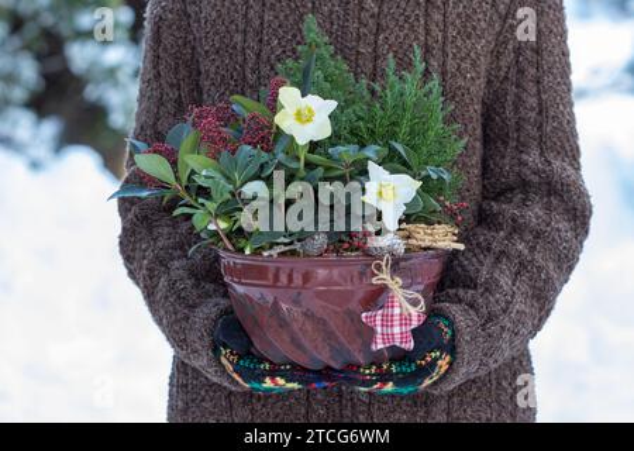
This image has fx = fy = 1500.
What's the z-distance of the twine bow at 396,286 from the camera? Estimated at 1.50m.
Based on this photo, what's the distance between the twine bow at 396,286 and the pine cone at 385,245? I'd say 0.05m.
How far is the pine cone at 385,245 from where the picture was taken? Somewhere near 1.49m.
